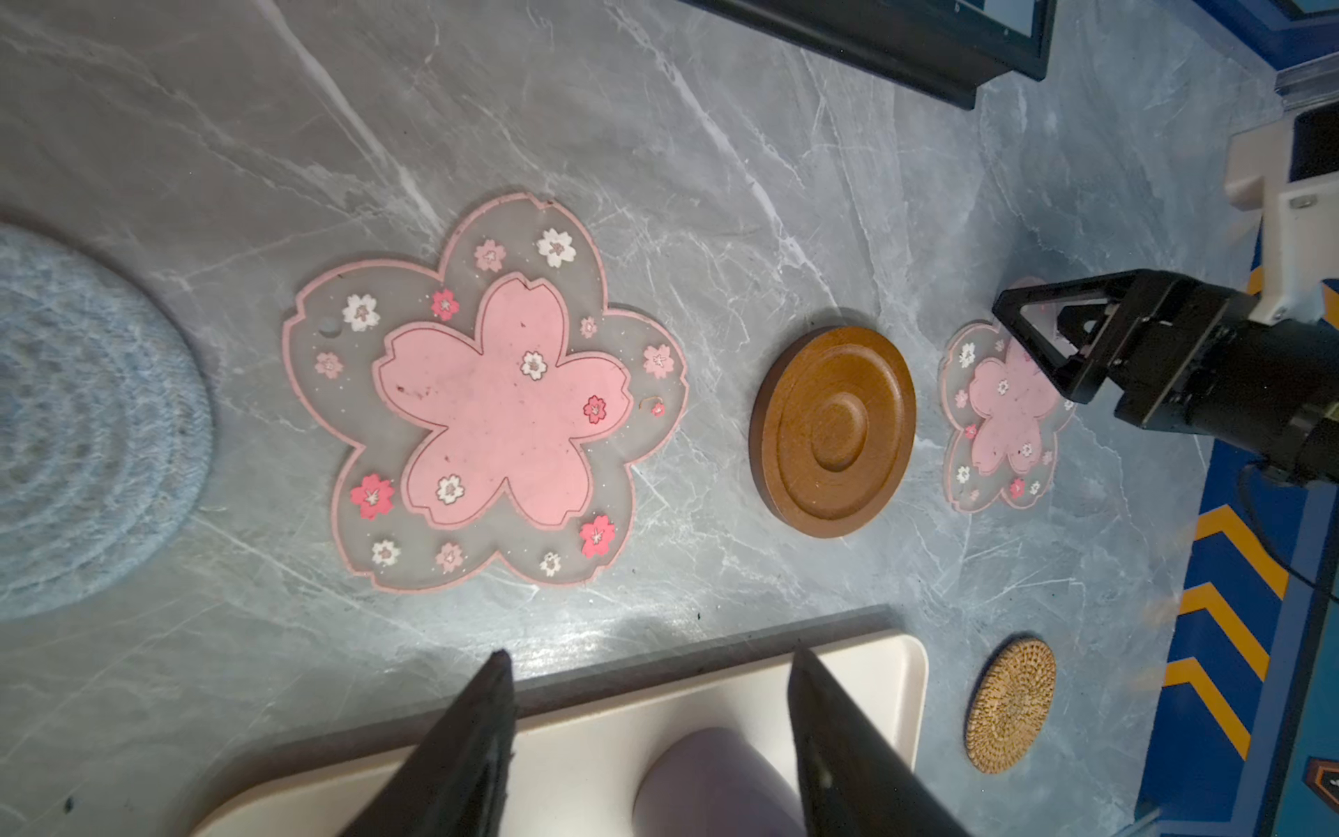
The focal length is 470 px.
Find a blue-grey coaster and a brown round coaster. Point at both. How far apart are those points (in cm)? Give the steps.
Blue-grey coaster: at (104, 402), depth ≈ 14.1 cm
Brown round coaster: at (834, 408), depth ≈ 25.7 cm
Difference in the image plane ≈ 26.5 cm
Depth difference = 25.7 − 14.1 = 11.6 cm
Distance = √(difference in the image plane² + depth difference²) = √(26.5² + 11.6²) = 28.9 cm
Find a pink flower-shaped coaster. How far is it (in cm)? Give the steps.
Position in the image: (499, 390)
Opposite edges: (450, 238), (546, 582)
Span in pixels = √((546 − 450)² + (582 − 238)²) = 357 px
Physical span ≈ 13.9 cm
Distance from the camera = focal length × physical span / span in pixels = 470 × 13.9 / 357 = 18.3 cm
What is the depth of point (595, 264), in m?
0.20
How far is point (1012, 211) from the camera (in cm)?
30.1
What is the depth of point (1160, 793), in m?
0.55
